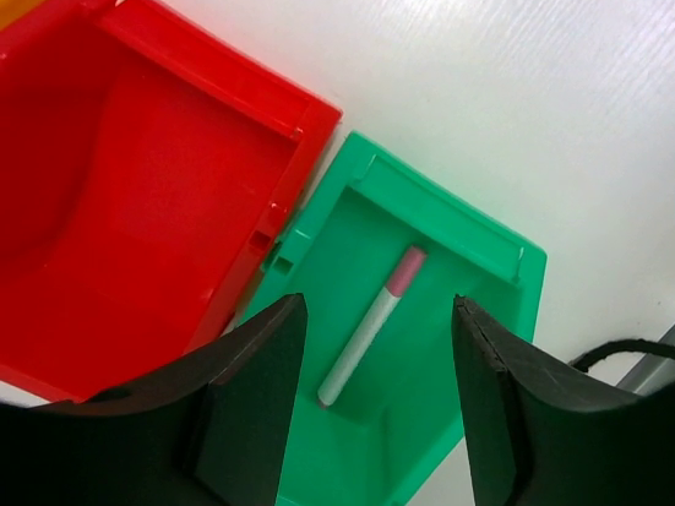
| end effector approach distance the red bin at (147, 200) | 0.111 meters |
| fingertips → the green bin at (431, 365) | 0.145 meters |
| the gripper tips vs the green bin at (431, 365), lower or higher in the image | Higher |
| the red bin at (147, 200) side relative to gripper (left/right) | Left |
